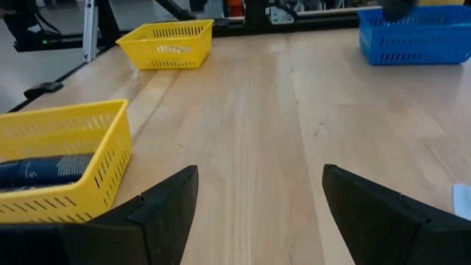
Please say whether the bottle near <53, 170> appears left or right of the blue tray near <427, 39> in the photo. left
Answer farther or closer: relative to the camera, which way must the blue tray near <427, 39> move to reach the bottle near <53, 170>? closer
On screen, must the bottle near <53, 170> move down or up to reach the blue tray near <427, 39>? up
